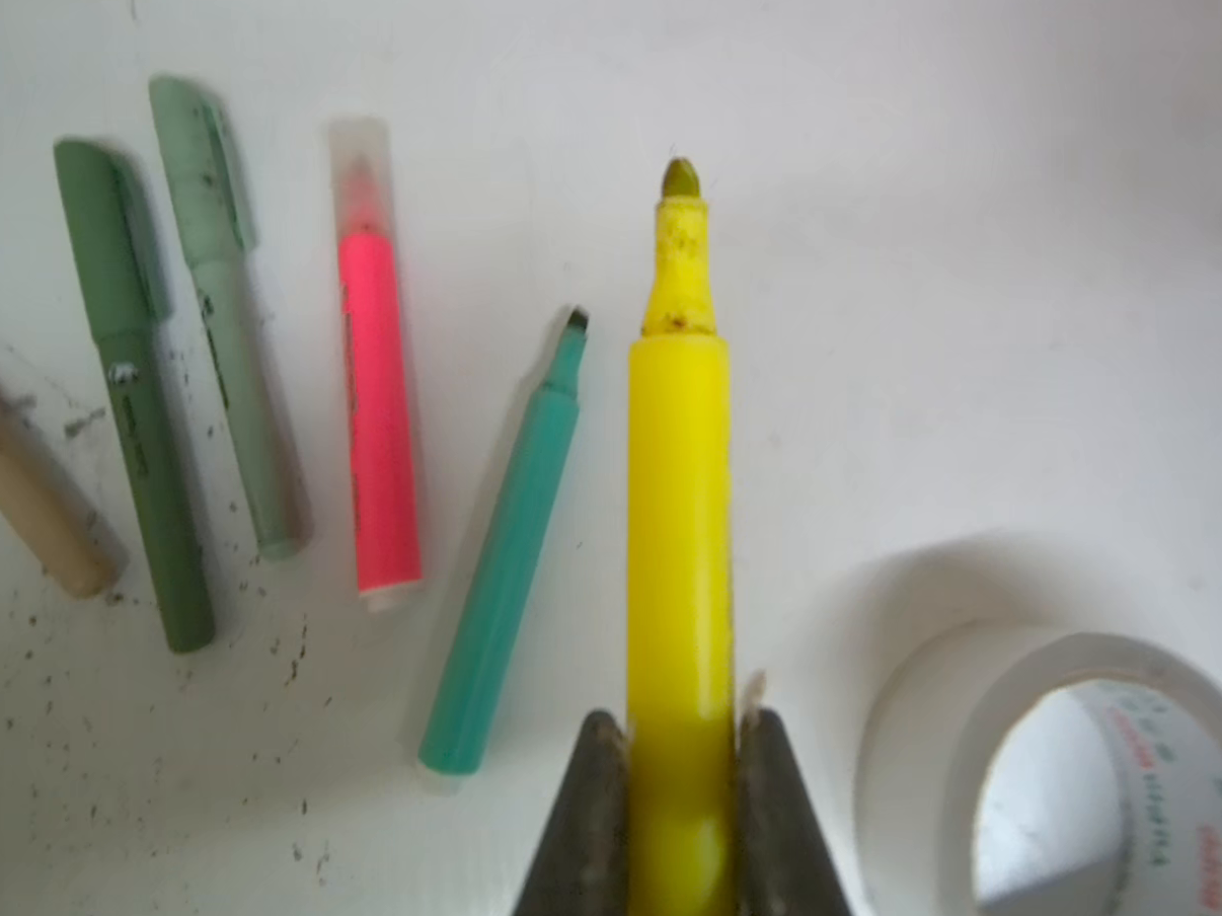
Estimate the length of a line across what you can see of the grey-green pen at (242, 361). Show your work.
Actual size: about 13.4 cm
Edges: (182, 80), (284, 557)
Size in the image = sqrt((284 - 182)^2 + (557 - 80)^2) = 488 px
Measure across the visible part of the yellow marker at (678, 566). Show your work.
Actual size: about 1.4 cm
Edges: (627, 567), (728, 566)
Size in the image = sqrt((728 - 627)^2 + (567 - 566)^2) = 101 px
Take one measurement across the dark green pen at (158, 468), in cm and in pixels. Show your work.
Actual size: about 13.4 cm
Edges: (89, 142), (197, 648)
Size in the image = sqrt((197 - 89)^2 + (648 - 142)^2) = 517 px
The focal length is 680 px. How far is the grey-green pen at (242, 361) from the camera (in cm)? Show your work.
Distance = focal length * actual size / size in the image = 680 * 13.4 / 488 = 18.7 cm
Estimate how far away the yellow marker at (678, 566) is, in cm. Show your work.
Distance = focal length * actual size / size in the image = 680 * 1.4 / 101 = 9.4 cm
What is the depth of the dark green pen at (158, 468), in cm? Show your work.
Distance = focal length * actual size / size in the image = 680 * 13.4 / 517 = 17.6 cm
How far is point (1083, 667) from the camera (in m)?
0.162
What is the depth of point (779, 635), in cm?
19.6
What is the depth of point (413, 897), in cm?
16.8
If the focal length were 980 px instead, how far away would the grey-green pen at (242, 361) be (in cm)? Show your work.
Distance = focal length * actual size / size in the image = 980 * 13.4 / 488 = 26.9 cm
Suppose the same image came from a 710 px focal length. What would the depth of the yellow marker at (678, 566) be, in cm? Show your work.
Distance = focal length * actual size / size in the image = 710 * 1.4 / 101 = 9.8 cm
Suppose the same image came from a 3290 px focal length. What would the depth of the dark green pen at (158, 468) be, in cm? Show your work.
Distance = focal length * actual size / size in the image = 3290 * 13.4 / 517 = 85.3 cm
